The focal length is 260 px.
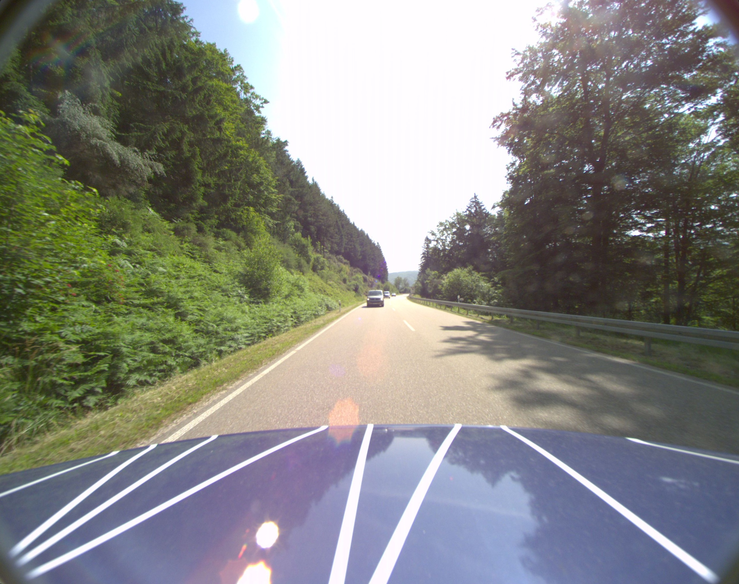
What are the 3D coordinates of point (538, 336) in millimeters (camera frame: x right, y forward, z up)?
(5926, 9191, -1464)

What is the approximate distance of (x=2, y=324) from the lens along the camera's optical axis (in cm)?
383

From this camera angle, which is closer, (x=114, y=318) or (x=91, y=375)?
(x=91, y=375)

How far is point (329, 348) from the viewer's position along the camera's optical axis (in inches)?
318

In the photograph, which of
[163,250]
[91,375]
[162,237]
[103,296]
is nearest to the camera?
[91,375]

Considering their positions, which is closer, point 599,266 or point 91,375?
point 91,375

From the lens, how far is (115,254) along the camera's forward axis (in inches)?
328

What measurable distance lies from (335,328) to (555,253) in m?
25.7

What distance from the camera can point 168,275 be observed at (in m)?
8.69

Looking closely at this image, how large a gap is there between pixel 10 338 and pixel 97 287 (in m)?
2.66

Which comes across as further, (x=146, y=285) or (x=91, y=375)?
(x=146, y=285)

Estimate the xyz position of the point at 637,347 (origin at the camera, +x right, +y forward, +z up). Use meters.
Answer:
(7.37, 7.19, -1.45)

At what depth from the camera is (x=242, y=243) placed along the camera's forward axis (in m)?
20.7

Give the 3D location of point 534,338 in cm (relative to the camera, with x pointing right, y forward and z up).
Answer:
(566, 897, -151)

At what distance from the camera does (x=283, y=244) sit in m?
35.1

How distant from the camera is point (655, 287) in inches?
1369

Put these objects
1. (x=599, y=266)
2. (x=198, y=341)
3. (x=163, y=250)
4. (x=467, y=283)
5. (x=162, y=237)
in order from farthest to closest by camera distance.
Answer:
1. (x=467, y=283)
2. (x=599, y=266)
3. (x=162, y=237)
4. (x=163, y=250)
5. (x=198, y=341)

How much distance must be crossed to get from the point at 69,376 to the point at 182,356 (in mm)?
2860

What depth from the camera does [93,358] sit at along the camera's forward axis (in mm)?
4563

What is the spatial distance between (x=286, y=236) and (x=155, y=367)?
42061 millimetres

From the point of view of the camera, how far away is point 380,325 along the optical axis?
1334cm

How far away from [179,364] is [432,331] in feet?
27.9

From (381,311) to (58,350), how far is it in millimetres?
19753
